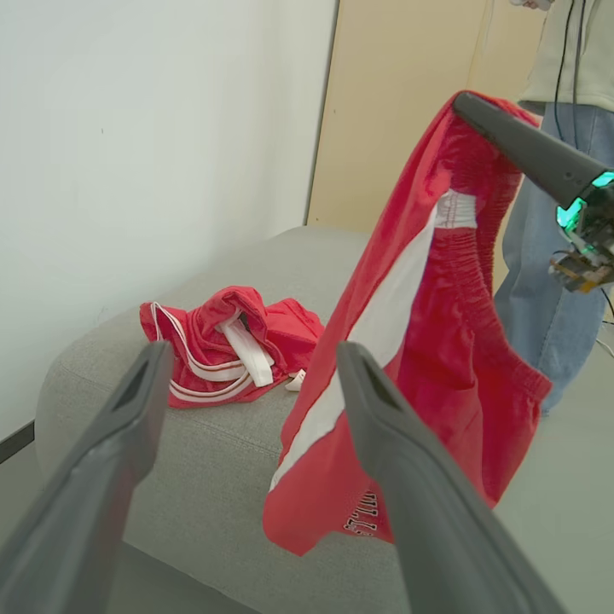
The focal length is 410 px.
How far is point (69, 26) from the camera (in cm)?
72.1
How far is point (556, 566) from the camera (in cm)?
72.9
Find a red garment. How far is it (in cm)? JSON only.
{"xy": [241, 339], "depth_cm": 49.5}
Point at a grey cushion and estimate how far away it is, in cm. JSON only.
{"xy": [196, 510], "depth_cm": 50.1}
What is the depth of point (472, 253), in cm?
26.7
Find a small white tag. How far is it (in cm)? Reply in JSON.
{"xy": [454, 203], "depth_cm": 25.9}
